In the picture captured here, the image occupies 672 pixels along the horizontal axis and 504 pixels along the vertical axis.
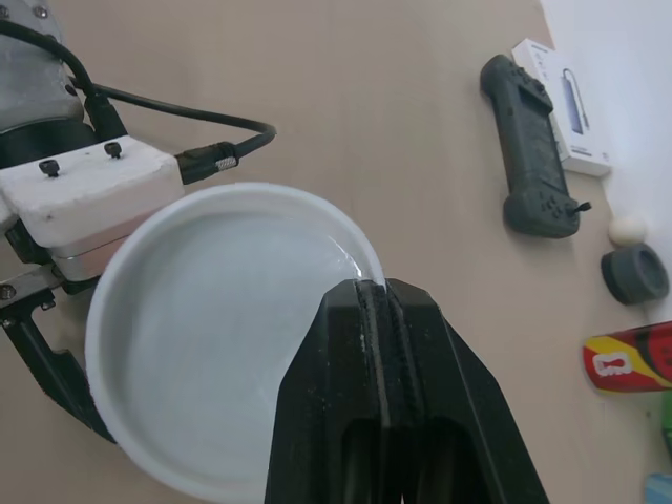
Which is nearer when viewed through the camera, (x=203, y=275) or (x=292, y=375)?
(x=292, y=375)

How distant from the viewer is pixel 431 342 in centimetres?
6.7

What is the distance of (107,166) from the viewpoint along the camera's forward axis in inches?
5.41

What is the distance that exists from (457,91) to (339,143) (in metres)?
0.191

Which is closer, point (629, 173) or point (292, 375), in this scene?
point (292, 375)

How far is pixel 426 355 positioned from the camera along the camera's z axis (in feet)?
0.211

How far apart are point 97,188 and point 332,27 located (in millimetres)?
330

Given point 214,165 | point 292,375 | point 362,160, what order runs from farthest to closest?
point 362,160 > point 214,165 > point 292,375

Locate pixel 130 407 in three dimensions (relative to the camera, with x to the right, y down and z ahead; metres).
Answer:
(-0.045, 0.033, 0.089)

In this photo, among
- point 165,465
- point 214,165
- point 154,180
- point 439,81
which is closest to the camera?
point 165,465

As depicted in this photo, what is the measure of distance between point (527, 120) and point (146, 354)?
0.471 meters

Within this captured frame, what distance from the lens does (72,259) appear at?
12.9cm

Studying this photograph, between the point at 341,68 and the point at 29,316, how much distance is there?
12.18 inches

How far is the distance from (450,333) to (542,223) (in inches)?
14.44

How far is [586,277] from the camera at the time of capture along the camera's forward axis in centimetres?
44.4

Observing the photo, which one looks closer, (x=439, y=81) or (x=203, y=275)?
(x=203, y=275)

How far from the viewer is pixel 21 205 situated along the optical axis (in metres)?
0.121

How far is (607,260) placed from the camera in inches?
18.26

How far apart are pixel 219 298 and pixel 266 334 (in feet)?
0.048

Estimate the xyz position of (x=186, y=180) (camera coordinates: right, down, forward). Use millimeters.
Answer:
(-59, -30, 160)

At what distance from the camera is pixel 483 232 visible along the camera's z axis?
0.386 metres

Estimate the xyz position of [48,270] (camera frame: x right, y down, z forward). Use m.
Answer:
(-0.120, 0.006, 0.168)

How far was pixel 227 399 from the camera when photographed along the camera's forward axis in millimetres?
98
